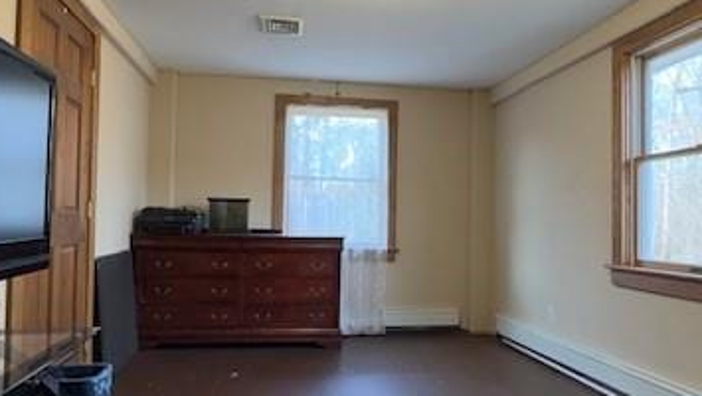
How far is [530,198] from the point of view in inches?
182

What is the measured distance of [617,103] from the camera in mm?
3476

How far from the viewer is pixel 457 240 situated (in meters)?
5.39

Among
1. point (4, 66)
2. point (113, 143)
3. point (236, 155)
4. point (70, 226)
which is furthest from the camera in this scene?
point (236, 155)

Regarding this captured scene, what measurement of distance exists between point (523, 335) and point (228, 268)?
2534 mm

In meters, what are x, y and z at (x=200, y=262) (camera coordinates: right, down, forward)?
(-1.21, 0.52, 4.44)

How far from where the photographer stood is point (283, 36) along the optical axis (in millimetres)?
3933

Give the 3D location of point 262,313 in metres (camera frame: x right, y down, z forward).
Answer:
(-0.73, 0.95, 4.50)

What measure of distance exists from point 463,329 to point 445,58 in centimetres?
258

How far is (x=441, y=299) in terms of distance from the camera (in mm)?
5342

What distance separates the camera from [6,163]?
1.72 metres

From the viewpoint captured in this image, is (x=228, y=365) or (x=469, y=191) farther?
(x=469, y=191)

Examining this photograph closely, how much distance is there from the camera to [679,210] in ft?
10.1

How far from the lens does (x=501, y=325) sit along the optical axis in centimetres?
511

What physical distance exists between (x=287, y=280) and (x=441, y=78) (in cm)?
227

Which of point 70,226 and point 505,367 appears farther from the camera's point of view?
point 505,367

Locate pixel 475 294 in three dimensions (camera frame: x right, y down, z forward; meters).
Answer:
(1.22, 0.94, 5.34)

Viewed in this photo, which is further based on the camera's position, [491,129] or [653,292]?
[491,129]

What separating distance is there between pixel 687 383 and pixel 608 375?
26.8 inches

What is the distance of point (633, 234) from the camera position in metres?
3.40

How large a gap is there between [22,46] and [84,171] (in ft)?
3.28

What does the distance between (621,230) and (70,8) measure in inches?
135

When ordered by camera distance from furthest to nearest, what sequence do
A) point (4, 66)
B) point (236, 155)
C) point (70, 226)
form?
1. point (236, 155)
2. point (70, 226)
3. point (4, 66)
